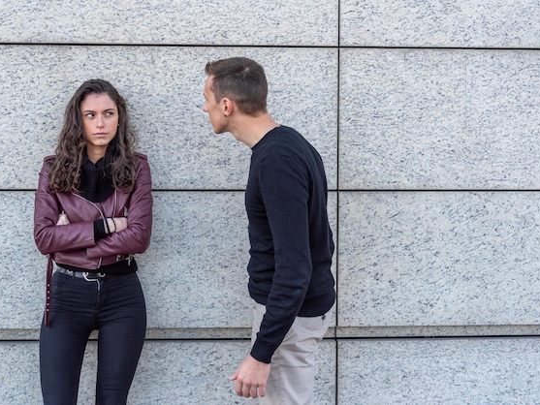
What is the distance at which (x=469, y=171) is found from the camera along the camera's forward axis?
4.30 meters

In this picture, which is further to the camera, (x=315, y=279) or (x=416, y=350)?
(x=416, y=350)

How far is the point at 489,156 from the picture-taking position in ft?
14.1

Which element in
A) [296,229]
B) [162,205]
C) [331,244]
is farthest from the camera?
[162,205]

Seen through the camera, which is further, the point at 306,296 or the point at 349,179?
the point at 349,179

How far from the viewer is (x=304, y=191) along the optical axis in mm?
2661

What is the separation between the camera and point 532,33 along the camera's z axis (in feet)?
14.1

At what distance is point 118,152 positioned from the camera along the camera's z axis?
373cm

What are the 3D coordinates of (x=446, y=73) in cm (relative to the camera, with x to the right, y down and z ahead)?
(110, -81, 427)

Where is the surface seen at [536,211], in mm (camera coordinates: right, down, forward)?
(1688, 58, 4342)

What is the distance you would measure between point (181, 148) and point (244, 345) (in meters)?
1.29

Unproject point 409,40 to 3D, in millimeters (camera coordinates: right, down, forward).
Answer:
(864, -1005, 4241)

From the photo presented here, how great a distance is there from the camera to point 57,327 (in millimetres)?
3537

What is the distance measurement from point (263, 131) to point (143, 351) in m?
1.99

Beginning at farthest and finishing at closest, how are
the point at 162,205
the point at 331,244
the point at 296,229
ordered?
the point at 162,205
the point at 331,244
the point at 296,229

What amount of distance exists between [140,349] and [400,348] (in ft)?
5.47

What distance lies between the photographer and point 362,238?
4.29 metres

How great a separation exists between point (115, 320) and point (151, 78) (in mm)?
1477

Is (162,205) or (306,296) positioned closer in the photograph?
(306,296)

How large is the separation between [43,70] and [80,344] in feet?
5.46

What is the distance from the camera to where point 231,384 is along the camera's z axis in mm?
4312

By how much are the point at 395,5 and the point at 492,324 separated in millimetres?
2098

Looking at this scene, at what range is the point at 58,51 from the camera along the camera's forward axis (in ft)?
13.5
